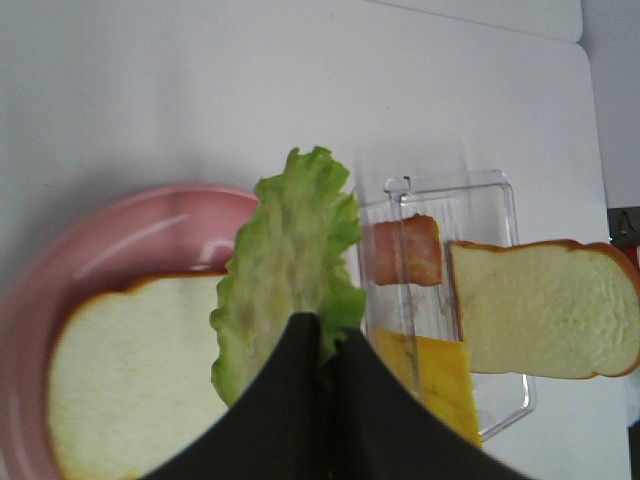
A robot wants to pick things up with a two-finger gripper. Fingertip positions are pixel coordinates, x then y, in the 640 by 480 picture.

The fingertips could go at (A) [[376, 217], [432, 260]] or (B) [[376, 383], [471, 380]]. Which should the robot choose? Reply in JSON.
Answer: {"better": "A", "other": "off_balance"}

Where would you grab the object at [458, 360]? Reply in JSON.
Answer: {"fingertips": [[423, 311], [431, 454]]}

